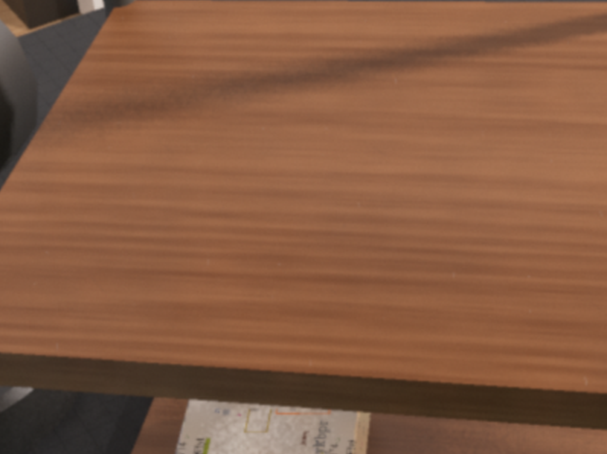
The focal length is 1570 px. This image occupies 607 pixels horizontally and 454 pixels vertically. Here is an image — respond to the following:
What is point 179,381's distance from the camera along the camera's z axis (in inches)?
17.01

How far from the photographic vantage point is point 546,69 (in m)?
0.531

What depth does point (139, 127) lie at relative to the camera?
1.734ft

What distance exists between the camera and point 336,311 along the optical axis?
43.9 centimetres

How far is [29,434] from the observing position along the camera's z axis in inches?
26.09

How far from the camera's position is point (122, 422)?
679mm
